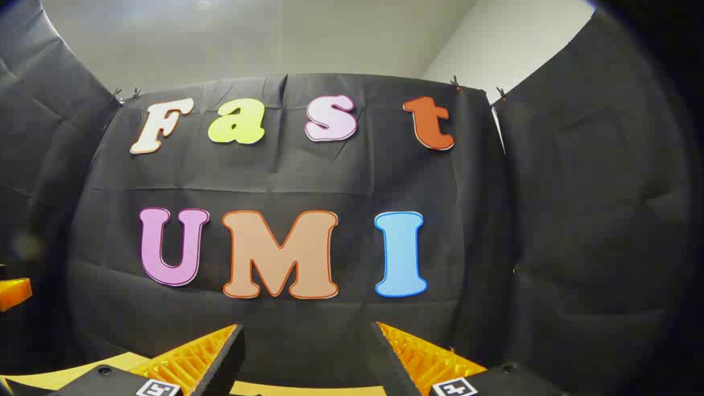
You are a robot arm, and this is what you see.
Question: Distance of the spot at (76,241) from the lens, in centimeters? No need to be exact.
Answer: ~63 cm

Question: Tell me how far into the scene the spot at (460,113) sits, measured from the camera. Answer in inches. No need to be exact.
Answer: ~38 in

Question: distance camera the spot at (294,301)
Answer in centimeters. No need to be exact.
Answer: ~68 cm

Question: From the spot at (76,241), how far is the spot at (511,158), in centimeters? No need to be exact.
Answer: ~185 cm

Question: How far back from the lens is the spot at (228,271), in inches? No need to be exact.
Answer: ~27 in

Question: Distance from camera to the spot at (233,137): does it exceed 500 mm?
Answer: Yes

